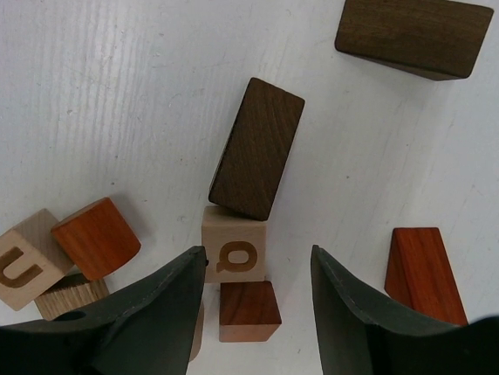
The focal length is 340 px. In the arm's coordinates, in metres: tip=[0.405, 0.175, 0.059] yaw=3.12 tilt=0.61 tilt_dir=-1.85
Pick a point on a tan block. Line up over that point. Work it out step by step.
Tan block: pixel (233, 239)
Going straight down, the gripper lands at: (253, 242)
Gap right in the image ~ -0.009 m
Gap up in the image ~ 0.002 m
Image right, in the arm's axes = (cos(yaw), sin(yaw)) = (cos(3.12), sin(3.12)) = (-1.000, 0.022)
Image up, in the arm's axes = (-sin(yaw), cos(yaw)) = (-0.022, -1.000)
Move = gap right * image right + gap up * image up = -0.009 * (-1.000, 0.022) + 0.002 * (-0.022, -1.000) = (0.009, -0.002) m
Goal = tip + move = (0.405, 0.175) + (0.009, -0.002) = (0.414, 0.173) m
Distance to move = sqrt(0.009**2 + (-0.002)**2) = 0.009 m
Lined up to begin with (within 0.02 m)? 0.009 < 0.02, so yes
